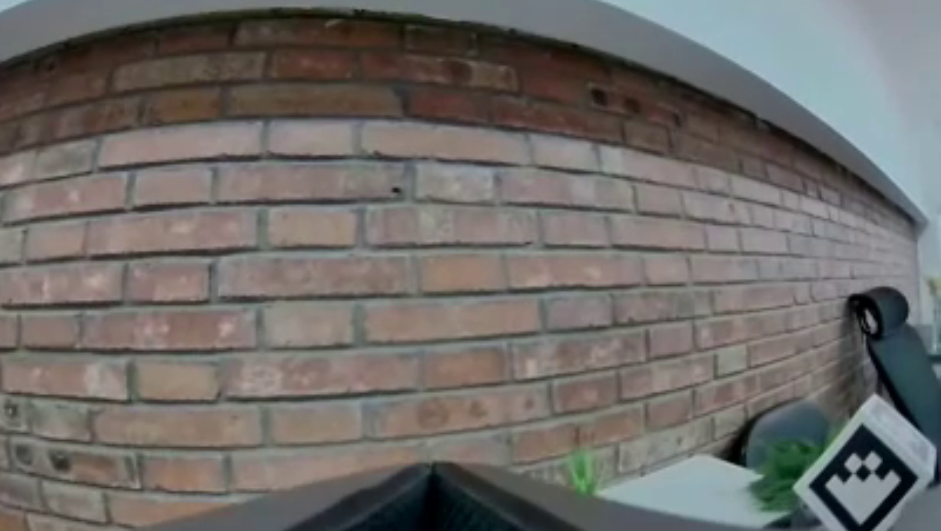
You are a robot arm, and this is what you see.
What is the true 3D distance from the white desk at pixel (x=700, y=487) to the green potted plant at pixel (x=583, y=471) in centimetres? 24.6 cm
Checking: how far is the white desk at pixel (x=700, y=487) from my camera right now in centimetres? 41.2 cm
